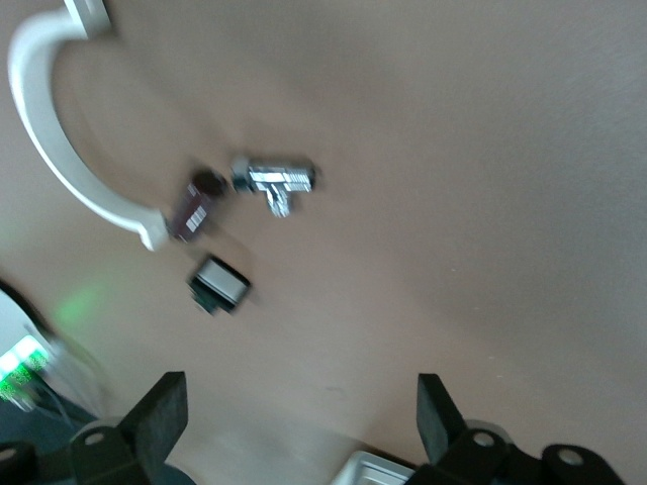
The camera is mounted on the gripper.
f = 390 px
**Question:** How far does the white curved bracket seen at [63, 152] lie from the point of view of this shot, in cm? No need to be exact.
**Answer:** 33cm

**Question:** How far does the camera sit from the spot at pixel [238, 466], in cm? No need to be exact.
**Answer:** 65cm

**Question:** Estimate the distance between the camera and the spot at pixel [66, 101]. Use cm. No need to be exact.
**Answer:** 31cm

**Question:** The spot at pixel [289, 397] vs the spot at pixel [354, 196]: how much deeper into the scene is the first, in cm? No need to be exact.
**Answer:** 19cm

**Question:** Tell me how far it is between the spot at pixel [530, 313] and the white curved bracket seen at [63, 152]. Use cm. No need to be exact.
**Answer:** 40cm

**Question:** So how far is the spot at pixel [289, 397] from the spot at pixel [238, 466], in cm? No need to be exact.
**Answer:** 27cm

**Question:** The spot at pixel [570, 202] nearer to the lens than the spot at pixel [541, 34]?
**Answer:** no

